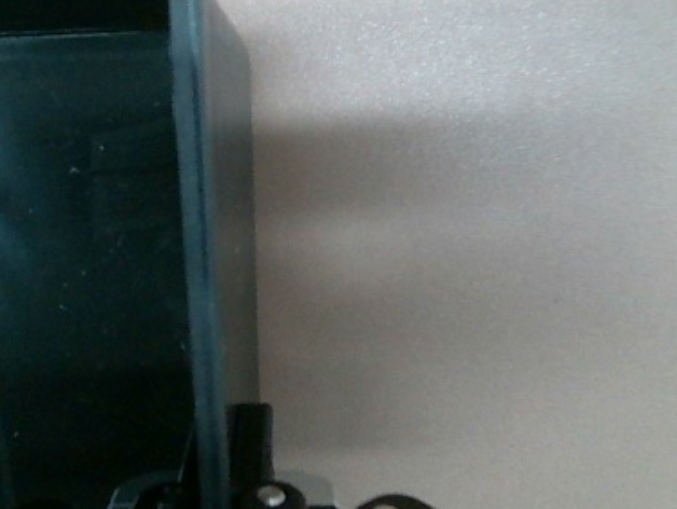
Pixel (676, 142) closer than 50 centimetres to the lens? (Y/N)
Y
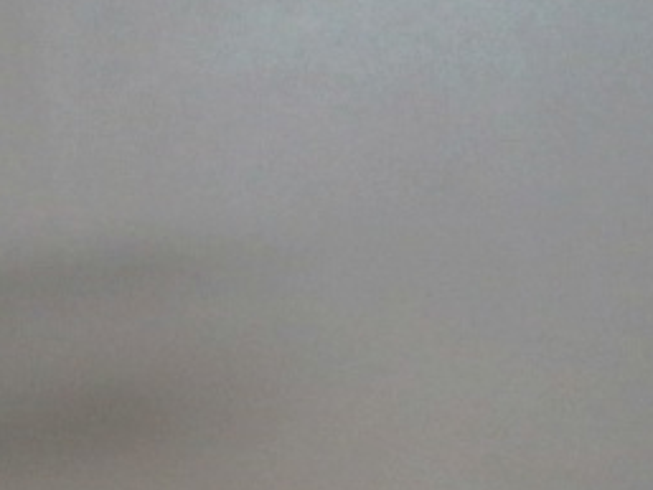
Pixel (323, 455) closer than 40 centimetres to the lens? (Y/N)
N
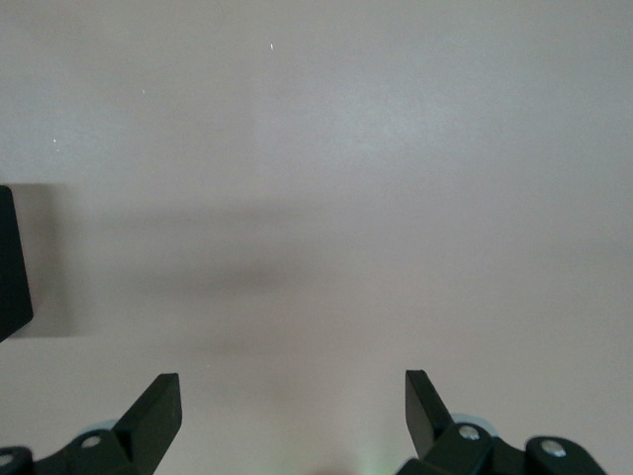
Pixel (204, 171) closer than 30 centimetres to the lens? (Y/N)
N
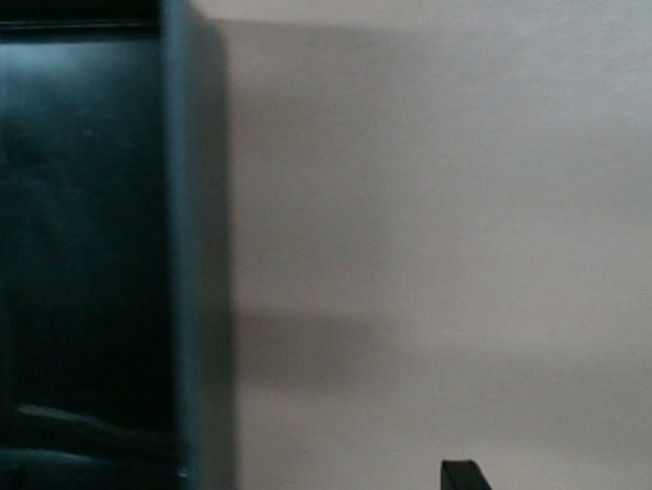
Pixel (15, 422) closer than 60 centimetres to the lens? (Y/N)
Y
